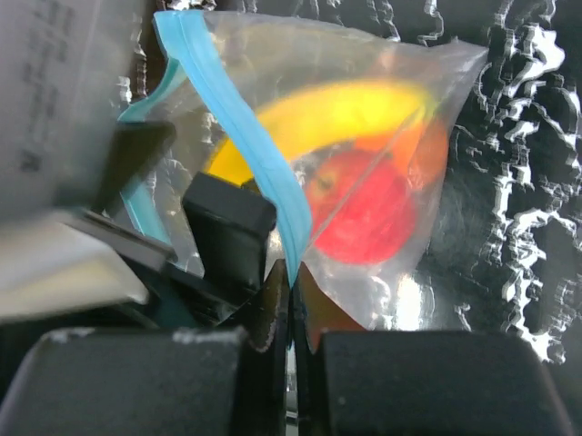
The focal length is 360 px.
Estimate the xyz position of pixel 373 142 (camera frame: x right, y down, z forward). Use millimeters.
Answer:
(48, -49, 218)

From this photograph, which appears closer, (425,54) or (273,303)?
(273,303)

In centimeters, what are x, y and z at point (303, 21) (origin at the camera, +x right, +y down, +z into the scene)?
(0.9, -19.7, 34.7)

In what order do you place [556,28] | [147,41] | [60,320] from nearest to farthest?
[60,320]
[556,28]
[147,41]

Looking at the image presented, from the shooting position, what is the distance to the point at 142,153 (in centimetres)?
18.4

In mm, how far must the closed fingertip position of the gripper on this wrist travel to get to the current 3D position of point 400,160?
119

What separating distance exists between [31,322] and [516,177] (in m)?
0.346

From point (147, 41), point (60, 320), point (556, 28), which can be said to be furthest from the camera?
point (147, 41)

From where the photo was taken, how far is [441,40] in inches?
12.33

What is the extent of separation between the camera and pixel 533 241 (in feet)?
1.017

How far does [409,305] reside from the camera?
0.349 m

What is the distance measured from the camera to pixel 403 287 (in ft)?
1.145

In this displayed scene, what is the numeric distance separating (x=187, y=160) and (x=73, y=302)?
0.331 meters

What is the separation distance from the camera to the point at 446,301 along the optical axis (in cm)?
33.8

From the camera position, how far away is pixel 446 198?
0.328 meters

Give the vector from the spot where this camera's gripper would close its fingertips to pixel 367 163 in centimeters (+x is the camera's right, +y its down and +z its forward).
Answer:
(4.7, -5.6, 7.0)

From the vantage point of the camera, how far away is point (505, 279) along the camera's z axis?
0.320m

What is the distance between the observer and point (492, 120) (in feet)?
1.012

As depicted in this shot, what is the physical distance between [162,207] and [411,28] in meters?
0.324

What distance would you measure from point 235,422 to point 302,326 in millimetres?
46

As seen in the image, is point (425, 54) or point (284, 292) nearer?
point (284, 292)

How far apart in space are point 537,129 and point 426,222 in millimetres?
120

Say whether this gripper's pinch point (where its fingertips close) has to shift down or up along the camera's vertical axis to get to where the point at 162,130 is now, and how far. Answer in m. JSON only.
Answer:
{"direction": "up", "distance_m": 0.069}

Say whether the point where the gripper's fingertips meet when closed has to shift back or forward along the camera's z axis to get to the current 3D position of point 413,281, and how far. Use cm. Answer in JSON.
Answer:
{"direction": "forward", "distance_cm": 19.6}

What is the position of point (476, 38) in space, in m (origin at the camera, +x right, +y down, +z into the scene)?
(0.158, -0.159, 0.305)

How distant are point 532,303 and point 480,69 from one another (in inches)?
8.38
